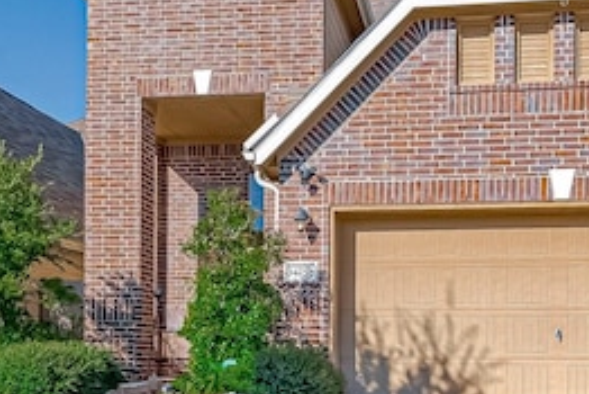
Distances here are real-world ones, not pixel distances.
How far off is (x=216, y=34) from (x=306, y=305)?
163 inches

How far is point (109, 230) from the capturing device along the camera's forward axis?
1140 cm

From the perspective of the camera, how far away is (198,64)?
35.8 ft

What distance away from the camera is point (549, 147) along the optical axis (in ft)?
28.0

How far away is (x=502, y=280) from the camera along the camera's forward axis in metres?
9.00

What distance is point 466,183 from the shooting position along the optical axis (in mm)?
8862

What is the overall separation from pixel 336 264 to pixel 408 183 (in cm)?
142

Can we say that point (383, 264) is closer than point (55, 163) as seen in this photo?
Yes

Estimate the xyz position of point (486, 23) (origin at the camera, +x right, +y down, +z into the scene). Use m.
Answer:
(2.43, -2.21, 8.94)

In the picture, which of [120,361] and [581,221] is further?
[120,361]

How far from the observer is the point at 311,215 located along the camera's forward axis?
946 centimetres

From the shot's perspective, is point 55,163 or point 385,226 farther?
point 55,163

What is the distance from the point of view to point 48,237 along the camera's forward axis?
10369 mm

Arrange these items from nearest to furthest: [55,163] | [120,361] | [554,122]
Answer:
[554,122] < [120,361] < [55,163]

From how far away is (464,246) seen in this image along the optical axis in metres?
9.15

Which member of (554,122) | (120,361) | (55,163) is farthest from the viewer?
(55,163)

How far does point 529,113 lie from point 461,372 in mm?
3386

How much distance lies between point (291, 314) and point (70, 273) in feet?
27.8

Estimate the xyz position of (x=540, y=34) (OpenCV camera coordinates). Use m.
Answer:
(3.09, -2.06, 8.76)

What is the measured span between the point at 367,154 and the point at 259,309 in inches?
90.4

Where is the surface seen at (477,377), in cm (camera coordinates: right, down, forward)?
(232, 229, 904)

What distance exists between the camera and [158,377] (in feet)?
39.9

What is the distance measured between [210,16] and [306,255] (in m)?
3.86
